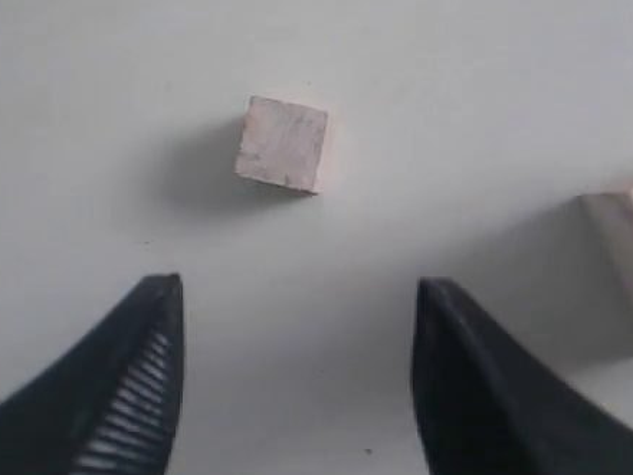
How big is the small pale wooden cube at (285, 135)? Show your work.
Actual size ≈ 3.8 cm
Edges: (275, 183), (293, 103)
Size in the image = √((293 - 275)² + (183 - 103)²) = 82 px
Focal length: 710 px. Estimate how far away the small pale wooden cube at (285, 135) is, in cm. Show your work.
Distance from the camera = focal length · actual size / size in the image = 710 · 3.8 / 82 = 32.9 cm
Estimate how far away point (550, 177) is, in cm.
34.5
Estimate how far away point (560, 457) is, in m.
0.069
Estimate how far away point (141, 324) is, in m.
0.096
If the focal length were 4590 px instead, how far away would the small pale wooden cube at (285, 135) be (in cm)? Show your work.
Distance from the camera = focal length · actual size / size in the image = 4590 · 3.8 / 82 = 212.7 cm
